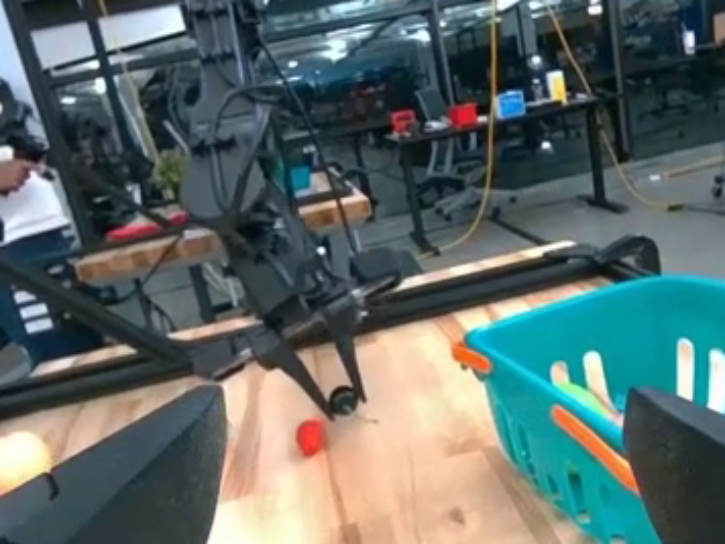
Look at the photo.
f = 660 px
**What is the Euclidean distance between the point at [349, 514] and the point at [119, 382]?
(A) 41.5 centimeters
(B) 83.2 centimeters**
(A)

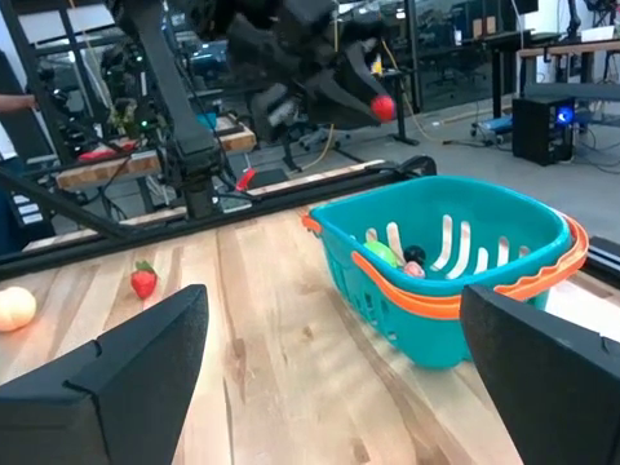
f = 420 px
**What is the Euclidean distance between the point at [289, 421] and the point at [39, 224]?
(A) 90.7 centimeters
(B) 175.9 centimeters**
(B)

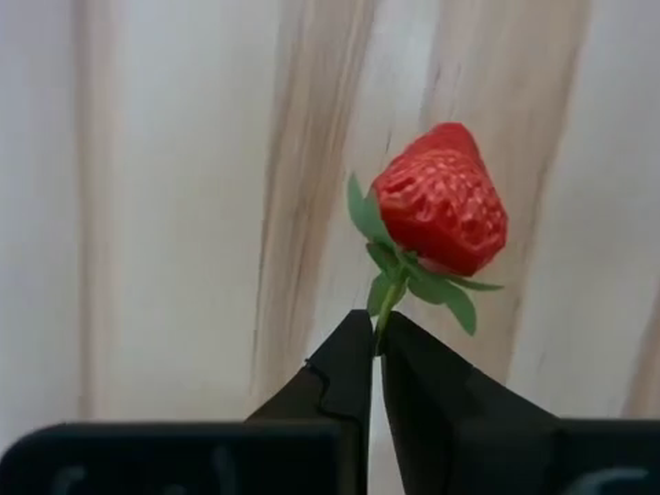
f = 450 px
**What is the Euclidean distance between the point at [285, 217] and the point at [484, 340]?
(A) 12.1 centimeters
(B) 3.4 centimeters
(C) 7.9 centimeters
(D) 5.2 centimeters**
(C)

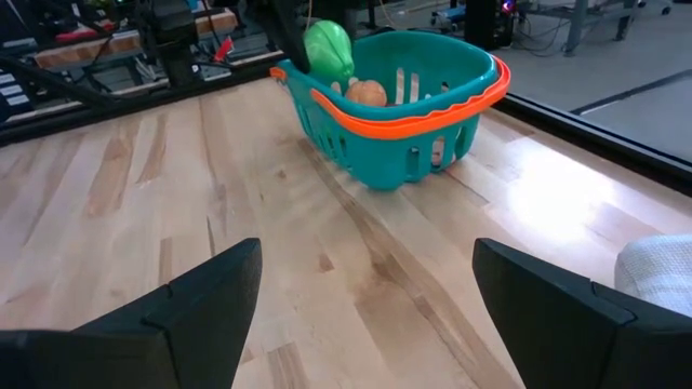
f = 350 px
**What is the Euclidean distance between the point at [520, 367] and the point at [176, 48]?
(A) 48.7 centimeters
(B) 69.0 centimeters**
(B)

